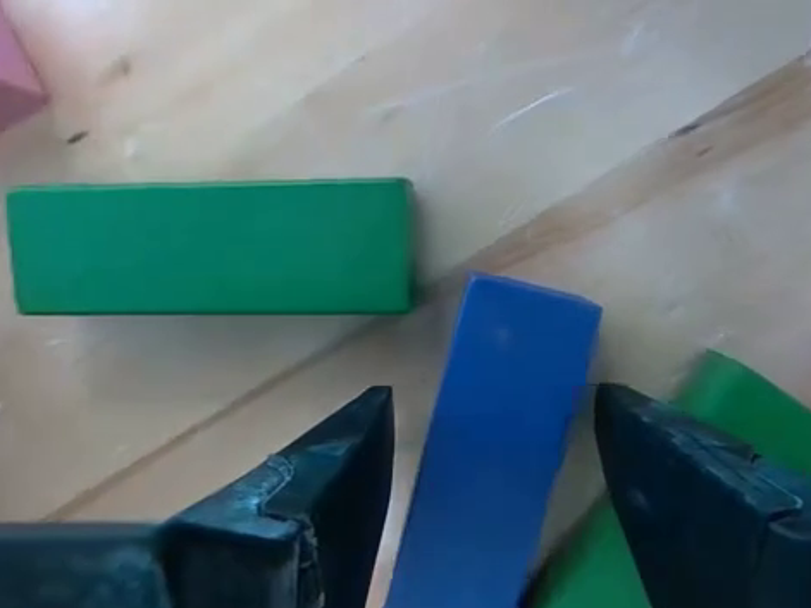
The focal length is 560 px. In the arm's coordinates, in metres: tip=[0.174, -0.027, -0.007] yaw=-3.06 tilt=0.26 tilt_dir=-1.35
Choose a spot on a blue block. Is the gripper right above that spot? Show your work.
Blue block: pixel (489, 429)
Spot straight below the gripper: (503, 412)
Error right in the picture: about -0.003 m
Error up in the picture: about 0.001 m
Picture right, in the arm's axes = (cos(yaw), sin(yaw)) = (cos(-3.06), sin(-3.06)) = (-0.997, -0.082)
Picture up, in the arm's axes = (-sin(yaw), cos(yaw)) = (0.082, -0.997)
Move = error right * picture right + error up * picture up = -0.003 * (-0.997, -0.082) + 0.001 * (0.082, -0.997) = (0.003, -0.001) m
Goal = tip + move = (0.174, -0.027) + (0.003, -0.001) = (0.177, -0.028) m
Distance to move = sqrt(0.003^2 + (-0.001)^2) = 0.003 m
Lined up (within 0.02 m)? 0.003 < 0.02, so yes
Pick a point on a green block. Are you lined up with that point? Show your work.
Green block: pixel (751, 414)
Spot straight below the gripper: (503, 412)
Error right in the picture: about 0.043 m
Error up in the picture: about 0.003 m
Picture right, in the arm's axes = (cos(yaw), sin(yaw)) = (cos(-3.06), sin(-3.06)) = (-0.997, -0.082)
Picture up, in the arm's axes = (-sin(yaw), cos(yaw)) = (0.082, -0.997)
Move = error right * picture right + error up * picture up = 0.043 * (-0.997, -0.082) + 0.003 * (0.082, -0.997) = (-0.043, -0.007) m
Goal = tip + move = (0.174, -0.027) + (-0.043, -0.007) = (0.131, -0.034) m
Distance to move = sqrt((-0.043)^2 + (-0.007)^2) = 0.044 m
Lined up (within 0.02 m)? 0.044 >= 0.02, so no
